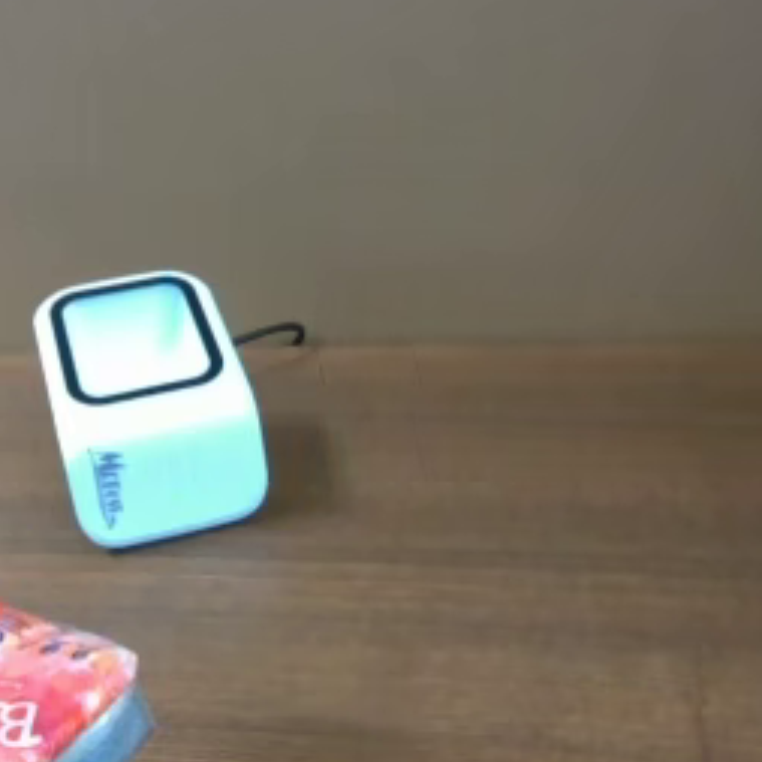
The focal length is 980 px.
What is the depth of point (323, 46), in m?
0.539
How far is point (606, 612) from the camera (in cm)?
37.7
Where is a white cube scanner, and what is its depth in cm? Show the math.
Location: (152, 402)
Endpoints: (55, 427), (249, 384)
Span in the image = sqrt((249 - 55)^2 + (427 - 384)^2) = 199 px
True span ≈ 8.7 cm
Depth = focal length * true span / span in the image = 980 * 8.7 / 199 = 42.8 cm
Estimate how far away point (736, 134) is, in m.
0.531
